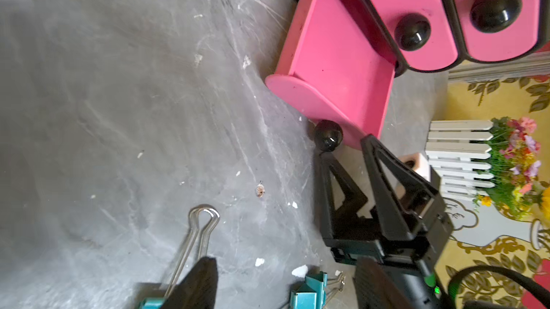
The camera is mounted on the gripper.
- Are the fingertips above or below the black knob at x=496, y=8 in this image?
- Below.
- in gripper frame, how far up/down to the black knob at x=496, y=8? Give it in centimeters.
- 8.3 centimeters up.
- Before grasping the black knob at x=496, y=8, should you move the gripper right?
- Yes.
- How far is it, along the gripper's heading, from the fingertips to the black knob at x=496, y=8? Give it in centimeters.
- ~13.6 centimeters.
